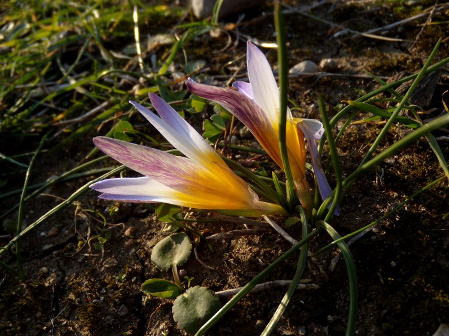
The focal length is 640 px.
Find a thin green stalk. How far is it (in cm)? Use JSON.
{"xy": [23, 204], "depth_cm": 14.9}
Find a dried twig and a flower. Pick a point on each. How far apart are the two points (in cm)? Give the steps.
Dried twig: pixel (267, 287), depth ~ 12.2 cm
Flower: pixel (178, 172), depth ~ 11.4 cm
Offset in the image plane ~ 2.8 cm
Depth offset = 12.2 - 11.4 = 0.8 cm
Distance = sqrt(offset in the image plane**2 + depth offset**2) = sqrt(2.8**2 + 0.8**2) = 2.9 cm
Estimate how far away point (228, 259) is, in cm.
13.1
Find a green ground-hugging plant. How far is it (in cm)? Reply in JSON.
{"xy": [184, 300], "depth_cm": 12.3}
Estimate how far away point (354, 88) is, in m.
0.158
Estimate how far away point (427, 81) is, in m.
0.142
